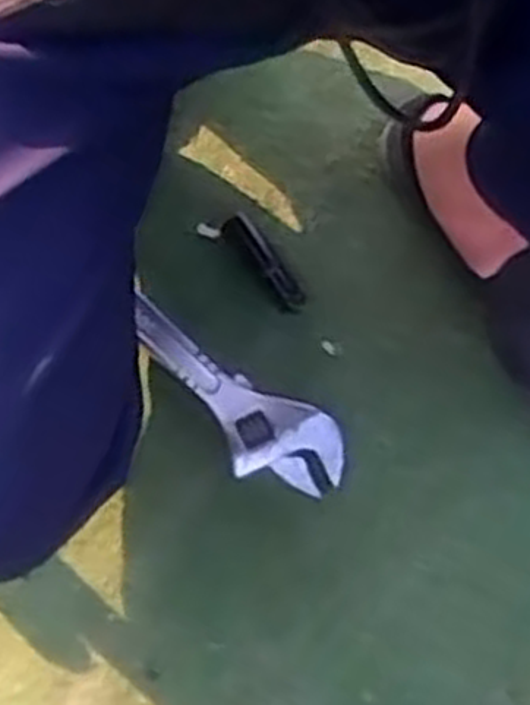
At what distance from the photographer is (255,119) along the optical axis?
0.804m

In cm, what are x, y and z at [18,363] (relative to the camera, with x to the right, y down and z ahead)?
(-12.0, 0.5, 52.1)

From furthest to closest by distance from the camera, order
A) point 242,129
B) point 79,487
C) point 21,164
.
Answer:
point 242,129 → point 79,487 → point 21,164

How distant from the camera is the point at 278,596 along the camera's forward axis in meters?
0.753

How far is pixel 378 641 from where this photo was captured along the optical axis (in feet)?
2.490

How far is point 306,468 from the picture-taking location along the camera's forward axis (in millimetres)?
749

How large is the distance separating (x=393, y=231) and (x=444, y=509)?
0.203 meters

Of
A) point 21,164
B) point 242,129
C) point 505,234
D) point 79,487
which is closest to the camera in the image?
point 21,164

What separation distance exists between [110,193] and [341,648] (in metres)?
0.378

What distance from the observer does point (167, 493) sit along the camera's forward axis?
753 mm

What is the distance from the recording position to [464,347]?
2.607ft

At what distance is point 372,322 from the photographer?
31.21 inches

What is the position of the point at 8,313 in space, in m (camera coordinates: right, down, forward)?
(-0.124, -0.019, 0.515)

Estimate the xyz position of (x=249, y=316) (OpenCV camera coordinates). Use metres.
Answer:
(-0.012, -0.027, 0.782)

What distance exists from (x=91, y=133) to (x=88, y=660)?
0.386 metres

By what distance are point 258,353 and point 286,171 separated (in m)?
0.141

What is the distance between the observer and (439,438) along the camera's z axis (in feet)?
2.533

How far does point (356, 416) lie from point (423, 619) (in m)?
0.139

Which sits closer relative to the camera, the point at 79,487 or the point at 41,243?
the point at 41,243

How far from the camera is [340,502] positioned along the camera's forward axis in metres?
0.761

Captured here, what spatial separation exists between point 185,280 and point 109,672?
0.877ft

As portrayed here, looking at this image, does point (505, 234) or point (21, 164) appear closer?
point (21, 164)
